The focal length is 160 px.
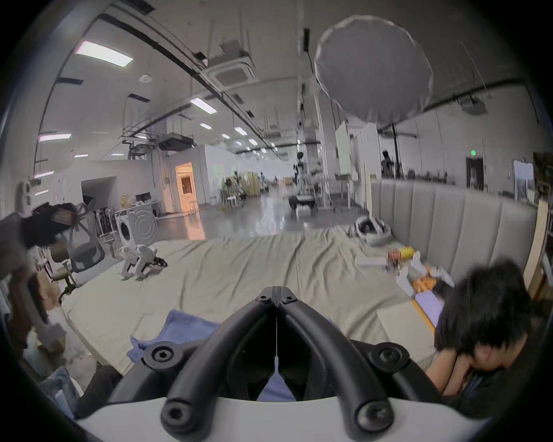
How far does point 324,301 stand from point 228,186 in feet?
21.861

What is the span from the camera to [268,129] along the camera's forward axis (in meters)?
7.350

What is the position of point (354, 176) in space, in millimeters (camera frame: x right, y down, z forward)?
(1820, -1054, 3451)

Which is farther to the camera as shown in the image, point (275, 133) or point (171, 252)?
point (275, 133)

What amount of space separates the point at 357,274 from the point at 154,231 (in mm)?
3135

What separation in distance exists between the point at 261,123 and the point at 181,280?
27.677 ft

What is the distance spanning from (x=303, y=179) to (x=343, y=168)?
110.4 centimetres

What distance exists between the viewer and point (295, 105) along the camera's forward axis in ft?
20.470

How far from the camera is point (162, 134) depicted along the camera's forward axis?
5.514 meters

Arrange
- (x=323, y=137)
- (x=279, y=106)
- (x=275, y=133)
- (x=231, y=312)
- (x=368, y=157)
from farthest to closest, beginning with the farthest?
(x=275, y=133), (x=279, y=106), (x=323, y=137), (x=368, y=157), (x=231, y=312)

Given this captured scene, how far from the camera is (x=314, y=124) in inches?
249.24

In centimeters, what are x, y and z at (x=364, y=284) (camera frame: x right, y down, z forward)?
(32.5, 23.4, 52.4)

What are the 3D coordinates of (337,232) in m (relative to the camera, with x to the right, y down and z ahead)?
(0.412, 0.076, 1.065)

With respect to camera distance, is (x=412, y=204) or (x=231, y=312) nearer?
(x=231, y=312)

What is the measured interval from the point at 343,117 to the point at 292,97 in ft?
8.142

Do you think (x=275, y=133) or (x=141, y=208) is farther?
(x=275, y=133)

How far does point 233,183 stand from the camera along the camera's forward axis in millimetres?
6662

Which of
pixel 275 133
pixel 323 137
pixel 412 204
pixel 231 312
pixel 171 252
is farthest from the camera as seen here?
pixel 275 133

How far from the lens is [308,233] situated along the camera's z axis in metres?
1.125

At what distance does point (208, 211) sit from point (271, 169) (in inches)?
132.23

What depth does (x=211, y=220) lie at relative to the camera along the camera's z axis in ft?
14.600

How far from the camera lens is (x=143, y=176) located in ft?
18.498

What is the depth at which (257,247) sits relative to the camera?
99.6cm
